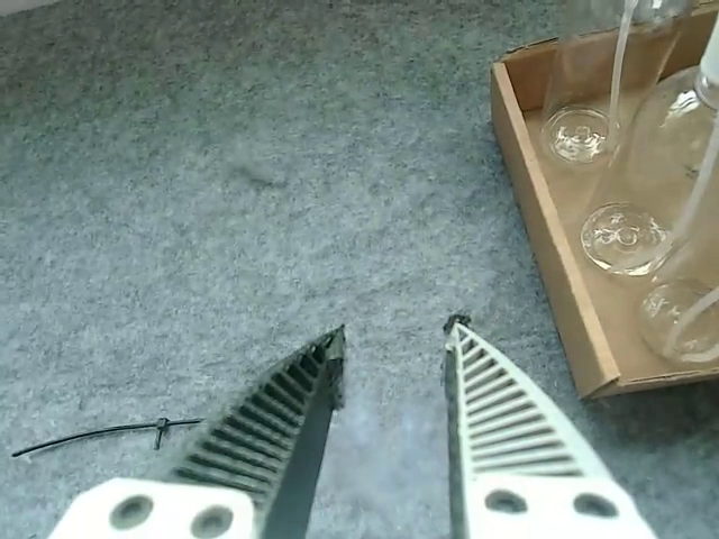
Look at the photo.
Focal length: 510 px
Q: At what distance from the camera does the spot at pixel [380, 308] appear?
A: 242 mm
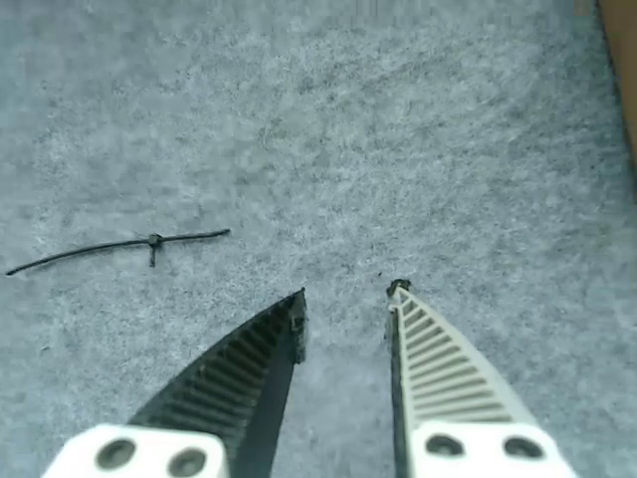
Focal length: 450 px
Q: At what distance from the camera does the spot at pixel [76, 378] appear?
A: 204 mm
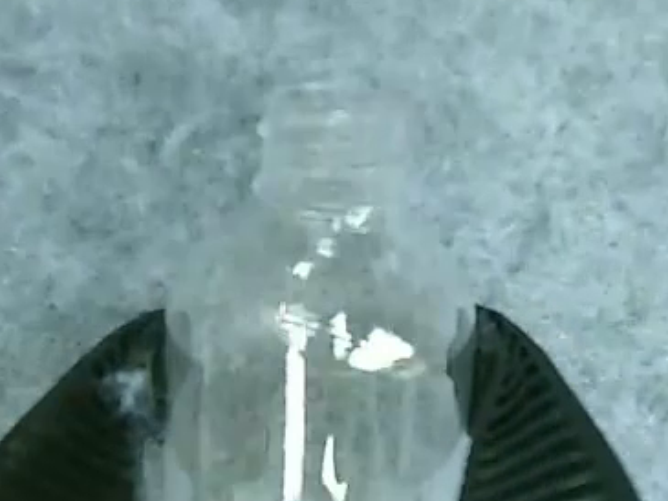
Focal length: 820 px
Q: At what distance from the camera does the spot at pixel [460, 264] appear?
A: 126 mm
